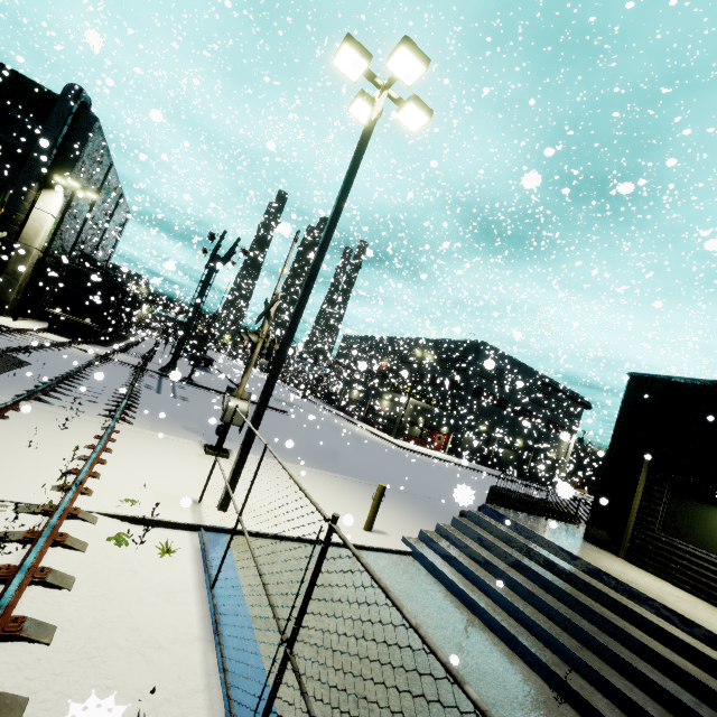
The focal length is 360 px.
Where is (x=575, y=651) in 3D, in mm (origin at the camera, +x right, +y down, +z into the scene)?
(3536, 4779, 5848)

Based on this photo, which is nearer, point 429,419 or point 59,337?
point 59,337

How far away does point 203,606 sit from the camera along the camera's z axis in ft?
15.0

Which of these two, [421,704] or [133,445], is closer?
[421,704]

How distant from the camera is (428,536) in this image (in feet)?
29.7

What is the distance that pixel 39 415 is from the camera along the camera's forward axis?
8680mm

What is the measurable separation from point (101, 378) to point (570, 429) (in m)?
62.9

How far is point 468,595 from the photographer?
709cm

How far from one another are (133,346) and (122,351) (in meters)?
9.07

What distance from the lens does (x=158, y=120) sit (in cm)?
537

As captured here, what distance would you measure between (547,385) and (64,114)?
56501 millimetres

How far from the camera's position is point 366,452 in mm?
24062

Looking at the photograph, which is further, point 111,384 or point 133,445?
point 111,384

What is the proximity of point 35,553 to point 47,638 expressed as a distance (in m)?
1.02

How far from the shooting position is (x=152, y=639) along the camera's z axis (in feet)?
12.6

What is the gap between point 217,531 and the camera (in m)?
6.46

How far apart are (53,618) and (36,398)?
8625 mm

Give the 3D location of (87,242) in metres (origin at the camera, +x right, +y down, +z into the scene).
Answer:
(-26.25, -11.25, 34.78)

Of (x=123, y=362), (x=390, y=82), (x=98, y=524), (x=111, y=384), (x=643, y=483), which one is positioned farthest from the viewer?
(x=123, y=362)

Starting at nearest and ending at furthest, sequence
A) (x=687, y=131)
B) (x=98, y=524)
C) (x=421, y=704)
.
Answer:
(x=421, y=704) < (x=98, y=524) < (x=687, y=131)

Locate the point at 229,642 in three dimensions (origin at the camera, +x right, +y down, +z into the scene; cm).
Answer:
(-150, 328, 414)

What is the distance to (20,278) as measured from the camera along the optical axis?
23.6m

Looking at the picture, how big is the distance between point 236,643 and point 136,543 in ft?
6.99
